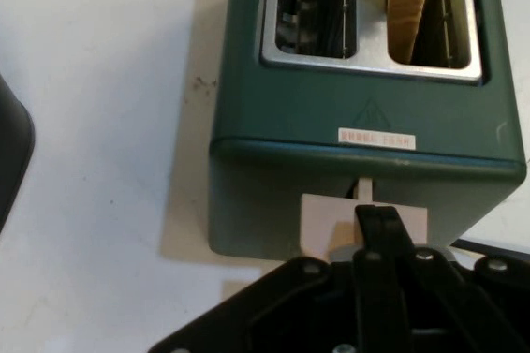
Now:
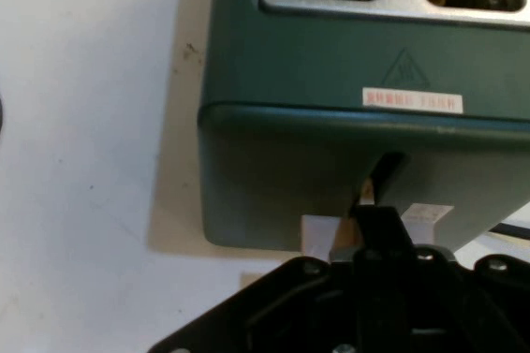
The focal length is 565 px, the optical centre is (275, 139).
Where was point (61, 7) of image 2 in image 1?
[87, 43]
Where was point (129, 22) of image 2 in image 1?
[147, 57]
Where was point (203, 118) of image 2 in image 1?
[213, 150]
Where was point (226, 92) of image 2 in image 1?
[231, 129]
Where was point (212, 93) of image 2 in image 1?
[220, 129]
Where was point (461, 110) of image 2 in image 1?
[414, 147]
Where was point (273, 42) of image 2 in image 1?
[269, 90]
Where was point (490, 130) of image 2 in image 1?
[436, 163]
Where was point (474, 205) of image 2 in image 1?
[433, 223]
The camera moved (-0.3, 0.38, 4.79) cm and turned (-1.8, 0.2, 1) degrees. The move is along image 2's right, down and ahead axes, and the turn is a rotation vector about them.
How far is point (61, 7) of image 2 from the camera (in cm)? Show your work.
Same point in image 1: (87, 43)
Lens distortion: small
Without the rotation = (87, 43) rotated by (1.8, -0.2, -1) degrees = (82, 28)
Disparity in x = 82 − 61 = 21 px
Pixels from centre = 82 − 275 = -193 px
Depth = (focal length × move right − pixels from centre × move ahead) / disparity = (565 × (-0.3) − (-193) × 4.79) / 21 = (-169.5 − (-924.47)) / 21 = 754.97 / 21 = 36.0 cm
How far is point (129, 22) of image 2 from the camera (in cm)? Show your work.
Same point in image 1: (147, 57)
Lens distortion: small
Without the rotation = (147, 57) rotated by (1.8, -0.2, -1) degrees = (143, 41)
Disparity in y = 41 − 22 = 19 px
Pixels from centre = 41 − 139 = -98 px
Depth = (focal length × move down − pixels from centre × move ahead) / disparity = (565 × 0.38 − (-98) × 4.79) / 19 = (214.7 − (-469.42)) / 19 = 684.12 / 19 = 36.0 cm
